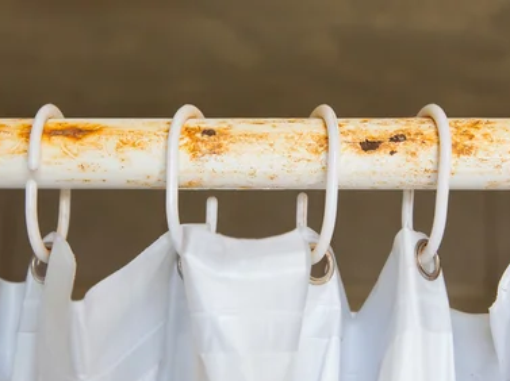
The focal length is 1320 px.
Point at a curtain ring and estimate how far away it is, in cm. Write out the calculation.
Location: (440, 195)
Endpoints: (426, 277), (440, 107)
Span in pixels = √((440 - 426)² + (277 - 107)²) = 171 px
True span ≈ 6.2 cm
Depth = focal length · true span / span in pixels = 1320 · 6.2 / 171 = 47.9 cm
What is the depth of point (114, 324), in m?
0.492
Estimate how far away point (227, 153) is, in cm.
47.8
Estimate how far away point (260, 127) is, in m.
0.481
